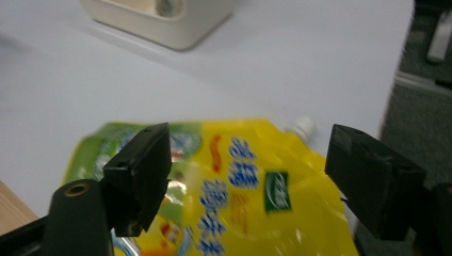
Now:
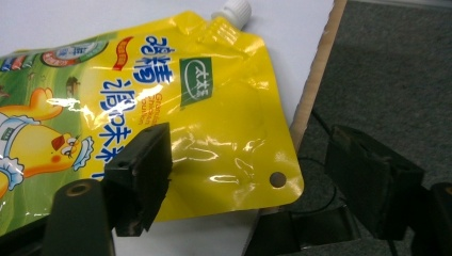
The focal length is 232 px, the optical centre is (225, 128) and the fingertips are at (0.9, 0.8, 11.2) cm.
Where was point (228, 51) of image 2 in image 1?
[301, 167]
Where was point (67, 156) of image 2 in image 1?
[172, 242]
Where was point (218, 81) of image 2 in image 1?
[294, 195]
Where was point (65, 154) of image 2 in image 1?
[170, 239]
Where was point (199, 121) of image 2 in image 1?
[282, 231]
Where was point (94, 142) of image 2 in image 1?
[192, 231]
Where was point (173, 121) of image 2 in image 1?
[260, 226]
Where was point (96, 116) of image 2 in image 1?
[195, 209]
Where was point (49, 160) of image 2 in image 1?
[159, 244]
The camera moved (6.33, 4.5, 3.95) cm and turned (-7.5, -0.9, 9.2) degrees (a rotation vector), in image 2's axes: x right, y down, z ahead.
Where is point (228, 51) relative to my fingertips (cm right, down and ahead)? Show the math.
Same point in image 1: (301, 167)
Lens distortion: small
Without the rotation = (301, 167) rotated by (7.5, 0.9, -9.2) degrees = (307, 124)
Parallax in x = 307 - 228 = 79 px
Pixels from centre = 307 - 225 = 82 px
Depth = (focal length * move right - pixels from centre * move ahead) / parallax = (232 * 6.33 - 82 * 3.95) / 79 = (1468.56 - 323.9) / 79 = 1144.66 / 79 = 14.5 cm
Right of the camera = (x - centre x) * depth / focal length = (228 - 225) * 14.5 / 232 = 0.2 cm
Down from the camera = (y - centre y) * depth / focal length = (51 - 128) * 14.5 / 232 = -4.8 cm
From the fingertips = (right, down, depth) - fingertips = (0.2, -4.8, 14.5) - (0.9, 0.8, 11.2) = (-0.7, -5.6, 3.3) cm
Between the fingers? no
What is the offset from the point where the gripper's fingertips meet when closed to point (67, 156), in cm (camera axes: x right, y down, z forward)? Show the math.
Same point in image 1: (172, 242)
Lens distortion: small
Without the rotation = (172, 242) rotated by (7.5, 0.9, -9.2) degrees = (194, 212)
Parallax in x = 194 - 67 = 127 px
Pixels from centre = 194 - 225 = -31 px
Depth = (focal length * move right - pixels from centre * move ahead) / parallax = (232 * 6.33 - (-31) * 3.95) / 127 = (1468.56 - (-122.45)) / 127 = 1591.01 / 127 = 12.5 cm
Right of the camera = (x - centre x) * depth / focal length = (67 - 225) * 12.5 / 232 = -8.5 cm
Down from the camera = (y - centre y) * depth / focal length = (156 - 128) * 12.5 / 232 = 1.5 cm
From the fingertips = (right, down, depth) - fingertips = (-8.5, 1.5, 12.5) - (0.9, 0.8, 11.2) = (-9.4, 0.7, 1.3) cm
Between the fingers? no
